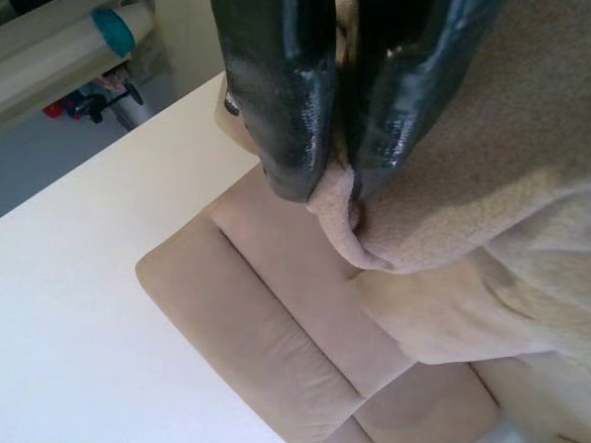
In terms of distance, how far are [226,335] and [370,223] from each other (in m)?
0.83

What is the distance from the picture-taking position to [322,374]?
2.988ft

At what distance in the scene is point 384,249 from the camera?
0.347 ft

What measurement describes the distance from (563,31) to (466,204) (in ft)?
0.12

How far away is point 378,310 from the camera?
829 millimetres

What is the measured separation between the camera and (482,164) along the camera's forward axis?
0.284ft

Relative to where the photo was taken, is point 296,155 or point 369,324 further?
point 369,324

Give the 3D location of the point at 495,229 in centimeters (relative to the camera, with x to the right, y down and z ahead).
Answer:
(4.6, 0.2, 9.3)

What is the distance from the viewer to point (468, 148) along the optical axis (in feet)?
0.28

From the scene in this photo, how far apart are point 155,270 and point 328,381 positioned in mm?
466

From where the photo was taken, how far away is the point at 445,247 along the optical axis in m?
0.10

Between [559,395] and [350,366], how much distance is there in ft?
2.01

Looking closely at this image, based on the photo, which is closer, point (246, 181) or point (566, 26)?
point (566, 26)

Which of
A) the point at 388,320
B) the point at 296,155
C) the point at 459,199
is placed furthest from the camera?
the point at 388,320

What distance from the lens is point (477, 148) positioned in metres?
0.09

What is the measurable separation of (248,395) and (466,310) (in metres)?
0.52

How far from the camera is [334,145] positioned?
74 millimetres

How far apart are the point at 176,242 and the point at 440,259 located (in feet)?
2.71

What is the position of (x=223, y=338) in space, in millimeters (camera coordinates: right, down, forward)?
(-158, 259, 876)

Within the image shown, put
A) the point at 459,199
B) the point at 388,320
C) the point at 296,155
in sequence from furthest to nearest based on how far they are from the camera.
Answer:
the point at 388,320, the point at 459,199, the point at 296,155

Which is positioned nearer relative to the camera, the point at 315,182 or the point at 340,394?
the point at 315,182

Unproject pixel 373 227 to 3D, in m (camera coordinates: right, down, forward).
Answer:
(0.020, 0.002, 0.104)

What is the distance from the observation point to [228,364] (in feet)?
2.90
